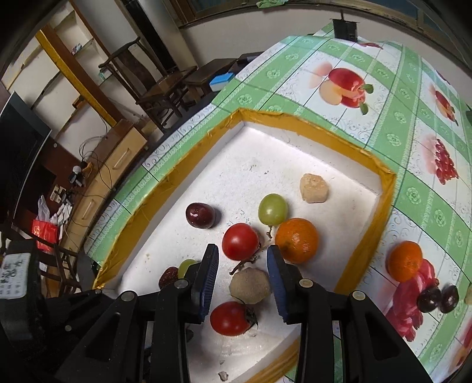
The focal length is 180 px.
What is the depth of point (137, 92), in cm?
117.8
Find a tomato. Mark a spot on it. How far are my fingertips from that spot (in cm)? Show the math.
Where the fingertips would meet: at (242, 252), depth ~ 12.9 cm
Tomato: at (239, 244), depth ~ 14.3 cm
Forward = object depth - fingertip depth = 14.3 - 12.9 = 1.4 cm
Right of the fingertips ~ -0.2 cm
Down from the fingertips ~ -0.3 cm
Total distance = sqrt(forward**2 + right**2 + down**2) = sqrt(1.4**2 + (-0.2)**2 + (-0.3)**2) = 1.4 cm
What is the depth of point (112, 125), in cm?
140.0
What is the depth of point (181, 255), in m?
0.177
